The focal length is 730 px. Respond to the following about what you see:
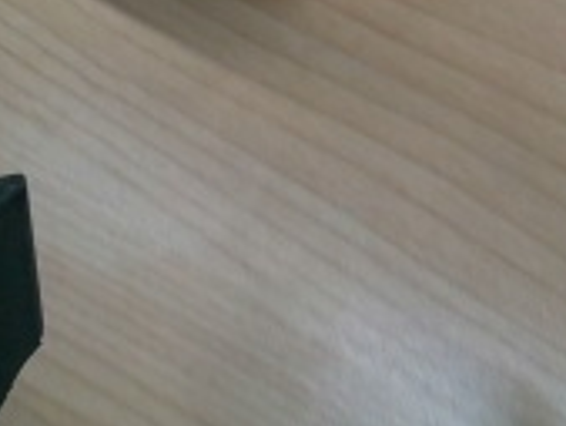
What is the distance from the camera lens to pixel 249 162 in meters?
0.149

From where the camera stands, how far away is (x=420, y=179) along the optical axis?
146mm

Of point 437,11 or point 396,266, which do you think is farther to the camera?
point 437,11

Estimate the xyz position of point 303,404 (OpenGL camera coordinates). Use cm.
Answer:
(0.4, -3.2, -12.5)

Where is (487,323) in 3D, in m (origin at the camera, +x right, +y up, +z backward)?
(0.037, -0.020, -0.132)

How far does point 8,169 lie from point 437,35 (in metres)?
0.098

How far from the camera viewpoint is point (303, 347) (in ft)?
0.427

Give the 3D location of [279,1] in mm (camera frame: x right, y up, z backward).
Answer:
(-1, 50, -170)

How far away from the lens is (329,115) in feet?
0.505

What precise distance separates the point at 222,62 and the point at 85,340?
0.067 meters

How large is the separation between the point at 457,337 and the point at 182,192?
0.194 ft

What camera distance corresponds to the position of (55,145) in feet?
0.496

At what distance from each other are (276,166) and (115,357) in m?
0.048

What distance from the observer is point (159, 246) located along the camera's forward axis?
0.458 feet

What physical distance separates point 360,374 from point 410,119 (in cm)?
5.6

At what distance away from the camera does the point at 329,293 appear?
0.135 metres

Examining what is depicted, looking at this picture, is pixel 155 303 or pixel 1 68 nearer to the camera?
pixel 155 303

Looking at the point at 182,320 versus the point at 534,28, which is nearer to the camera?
the point at 182,320

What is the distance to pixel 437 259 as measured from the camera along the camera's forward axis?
138mm

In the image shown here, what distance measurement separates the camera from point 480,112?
0.506 feet
